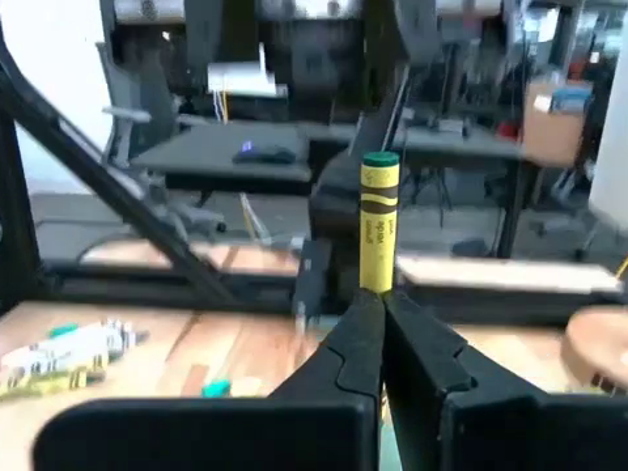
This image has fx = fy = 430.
How much deeper does the spot at 141,101 sit in the image than the spot at 198,32? Report lengths in cm. Round it. Don't use digits. two hundred twenty-nine centimetres
Where along the depth axis is the green crayon located at 377,223, counting from the camera? Report lengths in cm. Round it. Don't use digits. ten centimetres
How do the spot at 416,226 and the spot at 261,346 compare, which is closer to the camera? the spot at 261,346
How far is the spot at 589,162 from where the picture was taken? Report lengths in cm. Round it. Don't use digits. one hundred eighty-four centimetres
How far does the spot at 25,359 lie from the point of view of this shot? Report lengths in cm. Round it. Don't use digits. thirty-nine centimetres
Tell me the distance between the camera and the spot at 342,410. Report lengths in cm. Round it. Don't use digits. three centimetres
Work out how far the green crayon located at 377,223 is from the spot at 25,359. Report lengths in cm. Round it. Don't use digits. forty-two centimetres
